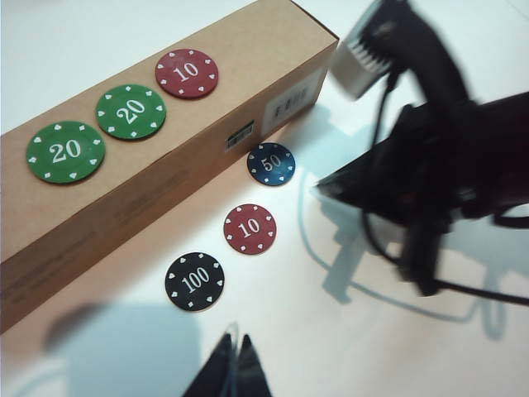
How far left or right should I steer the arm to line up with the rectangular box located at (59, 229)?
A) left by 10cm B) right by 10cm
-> A
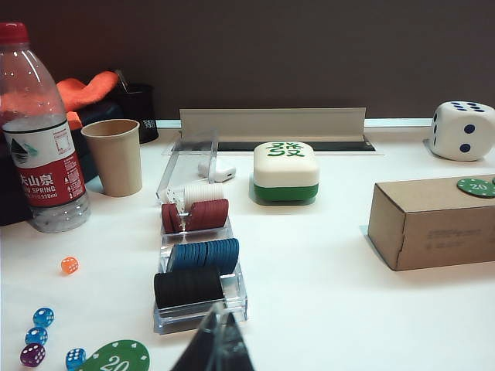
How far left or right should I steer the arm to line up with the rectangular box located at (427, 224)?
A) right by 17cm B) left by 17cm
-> A
